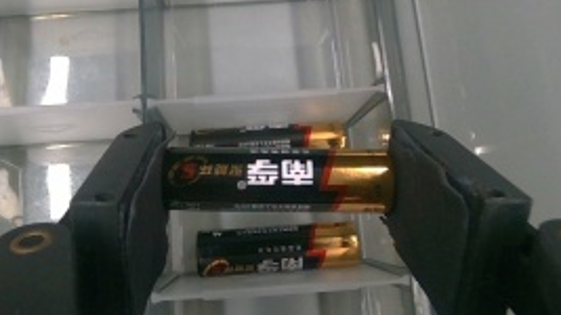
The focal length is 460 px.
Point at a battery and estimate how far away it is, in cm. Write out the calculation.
Location: (227, 179)
Opposite edges: (164, 179), (391, 179)
Size in the image = 391 - 164 = 227 px
True size: about 4.2 cm
Depth = focal length * true size / size in the image = 460 * 4.2 / 227 = 8.5 cm
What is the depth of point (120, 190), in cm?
6.8
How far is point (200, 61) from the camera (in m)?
0.164
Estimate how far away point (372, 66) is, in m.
0.161
